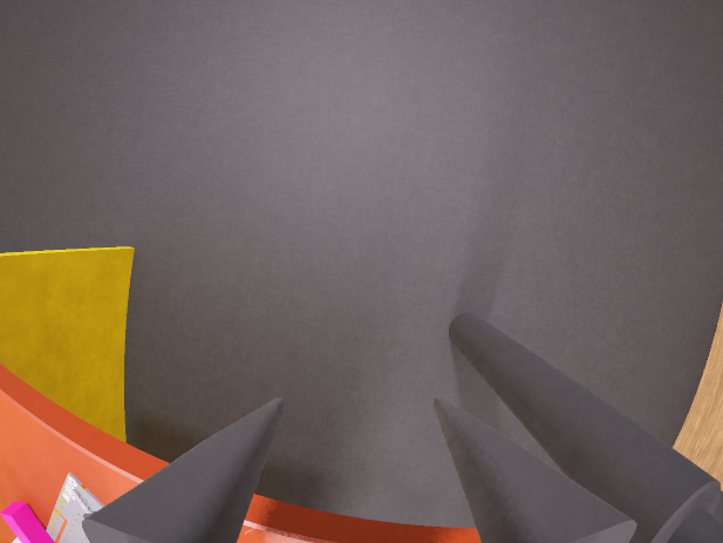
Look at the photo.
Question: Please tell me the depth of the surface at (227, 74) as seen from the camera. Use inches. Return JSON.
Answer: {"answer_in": 29.3}

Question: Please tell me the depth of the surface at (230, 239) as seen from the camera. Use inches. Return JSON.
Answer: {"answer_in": 30.7}

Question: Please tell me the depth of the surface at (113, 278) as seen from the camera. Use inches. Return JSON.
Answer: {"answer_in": 28.0}

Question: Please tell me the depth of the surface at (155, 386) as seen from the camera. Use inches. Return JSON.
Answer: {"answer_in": 32.0}

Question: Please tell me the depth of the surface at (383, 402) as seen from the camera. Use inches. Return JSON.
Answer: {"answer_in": 32.0}

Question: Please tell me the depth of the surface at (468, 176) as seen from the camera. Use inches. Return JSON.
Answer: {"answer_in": 30.1}

